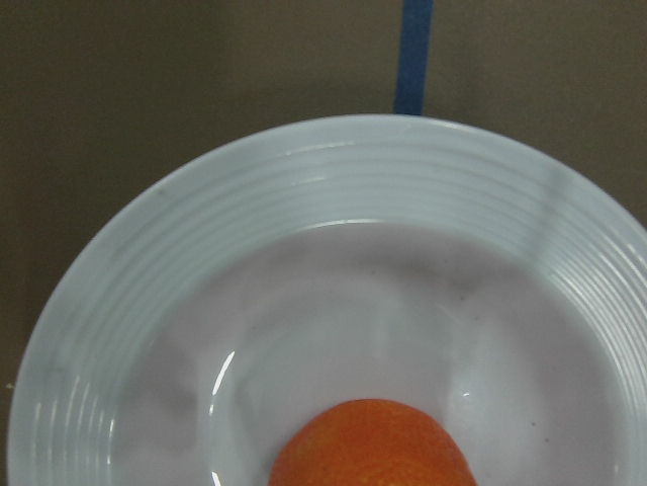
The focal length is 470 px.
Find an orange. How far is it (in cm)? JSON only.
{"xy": [371, 440], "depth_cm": 13.6}
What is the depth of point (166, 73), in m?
0.161
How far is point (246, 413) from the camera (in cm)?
16.3
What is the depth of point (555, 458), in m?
0.159
